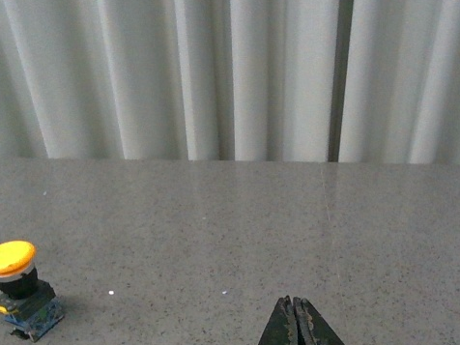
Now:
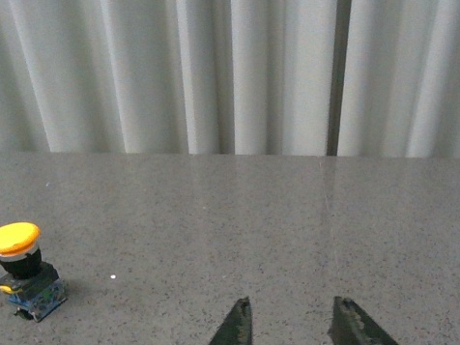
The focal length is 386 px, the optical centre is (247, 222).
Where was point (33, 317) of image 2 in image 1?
[29, 337]
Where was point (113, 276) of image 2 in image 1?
[111, 292]
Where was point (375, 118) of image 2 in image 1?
[377, 123]
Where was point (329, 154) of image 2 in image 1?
[330, 160]
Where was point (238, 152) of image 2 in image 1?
[238, 158]
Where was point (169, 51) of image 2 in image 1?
[168, 56]
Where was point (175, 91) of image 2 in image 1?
[174, 96]
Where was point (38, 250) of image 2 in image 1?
[34, 269]
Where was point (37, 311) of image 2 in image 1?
[33, 331]
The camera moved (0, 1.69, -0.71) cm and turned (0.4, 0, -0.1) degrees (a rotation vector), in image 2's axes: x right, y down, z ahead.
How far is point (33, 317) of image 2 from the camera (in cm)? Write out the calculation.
Match in image 1: (29, 337)
Lens distortion: small
With the camera's turn undone = (29, 337) rotated by (-0.4, 0, 0.1) degrees = (28, 340)
Parallax in y = 340 - 317 = 23 px
Pixels from centre = 340 - 222 = 118 px
Depth = (focal length * move down - pixels from centre * move ahead) / parallax = (386 * 1.69 - 118 * (-0.71)) / 23 = (652.34 - (-83.78)) / 23 = 736.12 / 23 = 32.0 cm
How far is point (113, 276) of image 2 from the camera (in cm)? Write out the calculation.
Match in image 1: (111, 292)
Lens distortion: small
With the camera's turn undone = (111, 292) rotated by (-0.4, 0, 0.1) degrees = (111, 295)
Parallax in y = 295 - 276 = 19 px
Pixels from centre = 295 - 222 = 73 px
Depth = (focal length * move down - pixels from centre * move ahead) / parallax = (386 * 1.69 - 73 * (-0.71)) / 19 = (652.34 - (-51.83)) / 19 = 704.17 / 19 = 37.1 cm
